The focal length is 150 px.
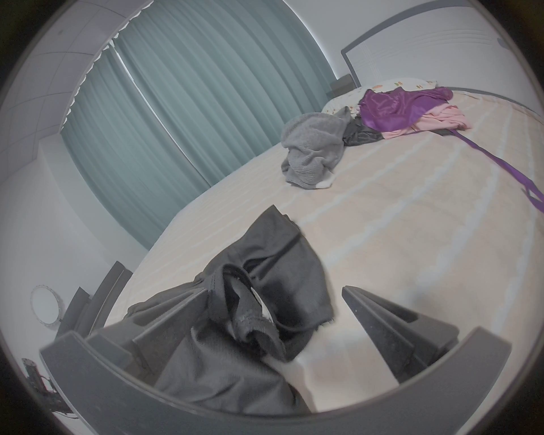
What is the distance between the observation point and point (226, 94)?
41.27 inches

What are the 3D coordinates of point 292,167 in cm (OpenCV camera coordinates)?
(4.0, -9.7, 27.1)

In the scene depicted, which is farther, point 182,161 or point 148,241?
point 148,241

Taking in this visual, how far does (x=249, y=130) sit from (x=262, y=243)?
54.26 inches

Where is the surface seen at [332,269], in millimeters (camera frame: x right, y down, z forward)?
(61, 52, 136)

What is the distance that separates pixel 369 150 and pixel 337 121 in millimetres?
116

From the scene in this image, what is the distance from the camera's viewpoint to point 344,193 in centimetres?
20.9

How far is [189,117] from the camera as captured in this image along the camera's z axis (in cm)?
111.4

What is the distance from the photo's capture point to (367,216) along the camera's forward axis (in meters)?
0.16

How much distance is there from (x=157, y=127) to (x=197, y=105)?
1.576 feet

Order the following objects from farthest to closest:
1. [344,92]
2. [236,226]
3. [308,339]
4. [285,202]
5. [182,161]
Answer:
[182,161] → [344,92] → [236,226] → [285,202] → [308,339]

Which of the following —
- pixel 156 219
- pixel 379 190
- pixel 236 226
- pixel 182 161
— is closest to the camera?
pixel 379 190

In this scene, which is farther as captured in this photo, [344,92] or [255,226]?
[344,92]

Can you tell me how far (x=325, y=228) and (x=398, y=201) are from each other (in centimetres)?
9.8

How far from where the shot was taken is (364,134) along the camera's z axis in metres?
0.30

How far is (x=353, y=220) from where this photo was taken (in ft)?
0.54

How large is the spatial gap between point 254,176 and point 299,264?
19.40 inches

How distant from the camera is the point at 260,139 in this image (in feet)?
4.29

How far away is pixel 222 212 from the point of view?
0.45 meters

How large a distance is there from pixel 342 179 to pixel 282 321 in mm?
236

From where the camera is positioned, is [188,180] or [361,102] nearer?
[361,102]

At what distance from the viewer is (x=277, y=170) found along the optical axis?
1.547 feet

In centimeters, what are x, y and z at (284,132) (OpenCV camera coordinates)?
(3.3, -21.4, 33.8)
